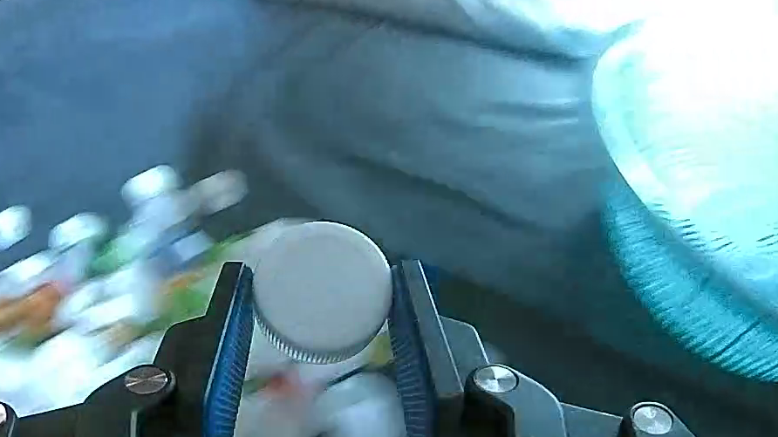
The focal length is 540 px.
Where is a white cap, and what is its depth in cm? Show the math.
Location: (320, 280)
Edges: (322, 222), (322, 361)
Apparent size = 361 − 222 = 139 px
True size ≈ 3.1 cm
Distance from the camera = focal length × true size ÷ apparent size = 540 × 3.1 ÷ 139 = 12.0 cm
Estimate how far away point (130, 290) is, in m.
0.30
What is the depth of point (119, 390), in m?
0.07
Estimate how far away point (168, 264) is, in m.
0.36
